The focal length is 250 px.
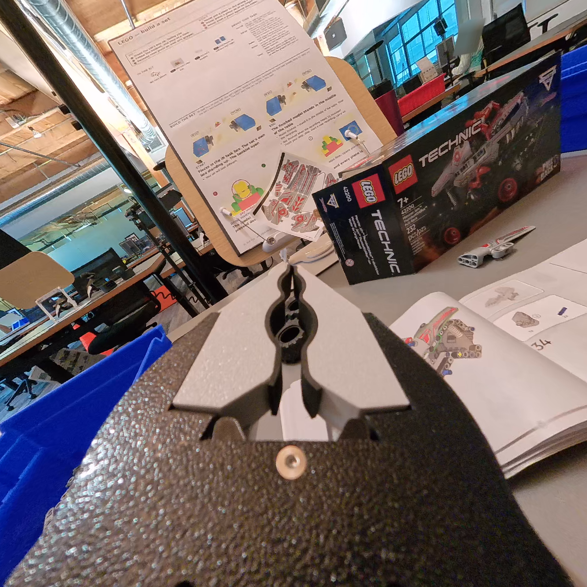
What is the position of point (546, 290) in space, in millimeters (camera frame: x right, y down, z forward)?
(210, -2, 204)

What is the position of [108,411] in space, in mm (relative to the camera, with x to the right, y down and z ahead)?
(-230, 147, 307)

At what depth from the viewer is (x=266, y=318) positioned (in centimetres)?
9.4

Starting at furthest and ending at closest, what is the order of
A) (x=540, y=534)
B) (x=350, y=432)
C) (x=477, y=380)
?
(x=477, y=380), (x=540, y=534), (x=350, y=432)

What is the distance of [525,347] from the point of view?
159 millimetres

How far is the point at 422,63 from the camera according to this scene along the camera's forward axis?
4.132 m

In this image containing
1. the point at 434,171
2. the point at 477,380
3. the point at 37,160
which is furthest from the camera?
the point at 37,160

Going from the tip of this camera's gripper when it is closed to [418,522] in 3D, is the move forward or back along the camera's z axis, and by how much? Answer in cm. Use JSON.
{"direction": "back", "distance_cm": 11.0}

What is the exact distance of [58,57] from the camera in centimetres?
267.6

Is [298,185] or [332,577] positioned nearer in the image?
[332,577]

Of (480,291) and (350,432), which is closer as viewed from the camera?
(350,432)

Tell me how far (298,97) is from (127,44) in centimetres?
30.5

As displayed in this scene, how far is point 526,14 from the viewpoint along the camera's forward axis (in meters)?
4.407

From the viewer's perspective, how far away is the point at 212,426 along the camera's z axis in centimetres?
6.0

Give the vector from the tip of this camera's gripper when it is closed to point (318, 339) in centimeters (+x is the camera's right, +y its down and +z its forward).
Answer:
(0.9, 3.0, -6.7)

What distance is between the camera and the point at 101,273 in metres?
1.887

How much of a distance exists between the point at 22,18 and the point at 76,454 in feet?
2.756

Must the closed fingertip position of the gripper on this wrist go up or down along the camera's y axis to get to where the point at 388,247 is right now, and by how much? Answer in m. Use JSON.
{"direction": "up", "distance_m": 0.042}

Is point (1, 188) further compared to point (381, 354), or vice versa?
point (1, 188)

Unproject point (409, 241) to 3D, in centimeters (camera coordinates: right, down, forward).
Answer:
(13.7, -6.1, 29.2)

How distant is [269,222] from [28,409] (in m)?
0.369

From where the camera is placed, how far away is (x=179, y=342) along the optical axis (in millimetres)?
84

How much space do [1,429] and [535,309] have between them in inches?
21.53

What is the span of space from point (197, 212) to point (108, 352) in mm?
2918

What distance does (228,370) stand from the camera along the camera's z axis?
0.074 meters

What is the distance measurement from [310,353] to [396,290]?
25.5cm

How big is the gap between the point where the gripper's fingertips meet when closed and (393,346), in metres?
0.084
